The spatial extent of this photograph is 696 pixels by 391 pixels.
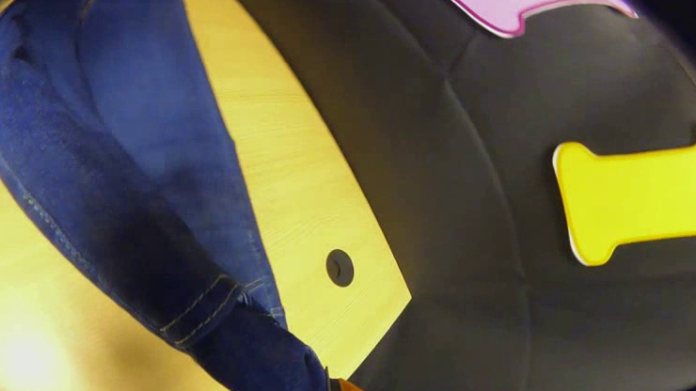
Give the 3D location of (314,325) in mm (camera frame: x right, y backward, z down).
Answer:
(-37, -325, 174)

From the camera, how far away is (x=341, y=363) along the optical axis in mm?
338

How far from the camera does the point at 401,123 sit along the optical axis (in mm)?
356

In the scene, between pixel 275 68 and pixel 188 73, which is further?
pixel 275 68

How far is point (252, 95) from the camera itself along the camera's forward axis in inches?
14.68

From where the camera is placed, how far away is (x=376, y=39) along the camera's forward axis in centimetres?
32.3

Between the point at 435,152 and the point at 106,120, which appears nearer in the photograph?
the point at 106,120

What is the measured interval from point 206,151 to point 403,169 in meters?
0.24

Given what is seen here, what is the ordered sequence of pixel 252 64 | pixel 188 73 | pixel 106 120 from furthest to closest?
pixel 252 64, pixel 188 73, pixel 106 120

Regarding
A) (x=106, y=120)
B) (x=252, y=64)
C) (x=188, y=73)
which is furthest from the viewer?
(x=252, y=64)

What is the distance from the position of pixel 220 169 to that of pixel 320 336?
0.823 ft

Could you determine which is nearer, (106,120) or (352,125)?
(106,120)

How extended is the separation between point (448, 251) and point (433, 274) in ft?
0.18

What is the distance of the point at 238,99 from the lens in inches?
13.91

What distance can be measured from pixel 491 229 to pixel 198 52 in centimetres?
44.2

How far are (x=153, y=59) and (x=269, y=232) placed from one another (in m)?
0.28

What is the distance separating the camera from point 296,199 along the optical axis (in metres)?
0.37

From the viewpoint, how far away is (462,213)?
34.5cm

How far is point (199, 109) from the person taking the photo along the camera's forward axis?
29.9 centimetres

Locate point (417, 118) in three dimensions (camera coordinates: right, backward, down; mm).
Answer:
(82, -339, -104)

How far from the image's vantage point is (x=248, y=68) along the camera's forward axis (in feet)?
1.26

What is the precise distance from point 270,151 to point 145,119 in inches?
6.23

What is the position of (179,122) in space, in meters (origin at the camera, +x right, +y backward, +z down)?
(-0.170, -0.275, -0.097)
